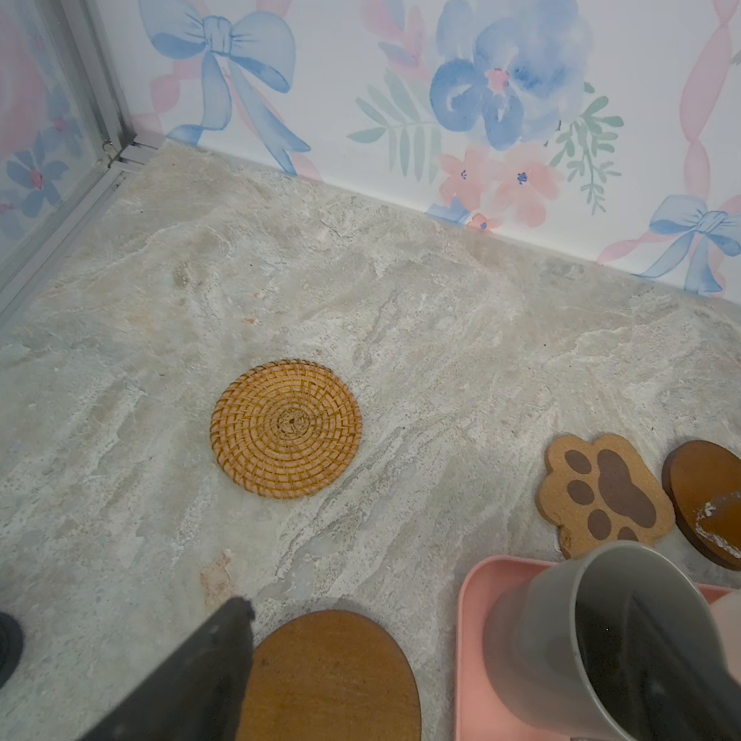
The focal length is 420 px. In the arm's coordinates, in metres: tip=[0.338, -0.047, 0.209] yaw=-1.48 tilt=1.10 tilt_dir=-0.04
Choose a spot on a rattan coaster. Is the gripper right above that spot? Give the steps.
Rattan coaster: pixel (286, 423)
Going straight down, the gripper lands at: (352, 661)
Gap right in the picture ~ -0.064 m
Gap up in the picture ~ 0.138 m
Picture right, in the arm's axes = (cos(yaw), sin(yaw)) = (cos(-1.48), sin(-1.48)) = (0.091, -0.996)
Picture up, in the arm's axes = (-sin(yaw), cos(yaw)) = (0.996, 0.091)
Move = gap right * picture right + gap up * picture up = -0.064 * (0.091, -0.996) + 0.138 * (0.996, 0.091) = (0.132, 0.076) m
Goal = tip + move = (0.338, -0.047) + (0.132, 0.076) = (0.470, 0.029) m
Length of the move = sqrt(0.132**2 + 0.076**2) = 0.152 m
Lined up (within 0.02 m)? 0.152 >= 0.02, so no
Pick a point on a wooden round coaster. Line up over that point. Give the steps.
Wooden round coaster: pixel (726, 518)
Going straight down, the gripper lands at: (352, 661)
Gap right in the picture ~ 0.305 m
Gap up in the picture ~ 0.100 m
Picture right, in the arm's axes = (cos(yaw), sin(yaw)) = (cos(-1.48), sin(-1.48)) = (0.091, -0.996)
Picture up, in the arm's axes = (-sin(yaw), cos(yaw)) = (0.996, 0.091)
Move = gap right * picture right + gap up * picture up = 0.305 * (0.091, -0.996) + 0.100 * (0.996, 0.091) = (0.127, -0.295) m
Goal = tip + move = (0.338, -0.047) + (0.127, -0.295) = (0.465, -0.342) m
Length of the move = sqrt(0.127**2 + (-0.295)**2) = 0.321 m
Lined up before the move (within 0.02 m)? 0.321 >= 0.02, so no
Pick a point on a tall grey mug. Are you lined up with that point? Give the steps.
Tall grey mug: pixel (553, 623)
Going straight down, the gripper lands at: (352, 661)
Gap right in the picture ~ 0.083 m
Gap up in the picture ~ 0.010 m
Picture right, in the arm's axes = (cos(yaw), sin(yaw)) = (cos(-1.48), sin(-1.48)) = (0.091, -0.996)
Picture up, in the arm's axes = (-sin(yaw), cos(yaw)) = (0.996, 0.091)
Move = gap right * picture right + gap up * picture up = 0.083 * (0.091, -0.996) + 0.010 * (0.996, 0.091) = (0.018, -0.082) m
Goal = tip + move = (0.338, -0.047) + (0.018, -0.082) = (0.356, -0.129) m
Length of the move = sqrt(0.018**2 + (-0.082)**2) = 0.084 m
Lined up (within 0.02 m)? 0.084 >= 0.02, so no
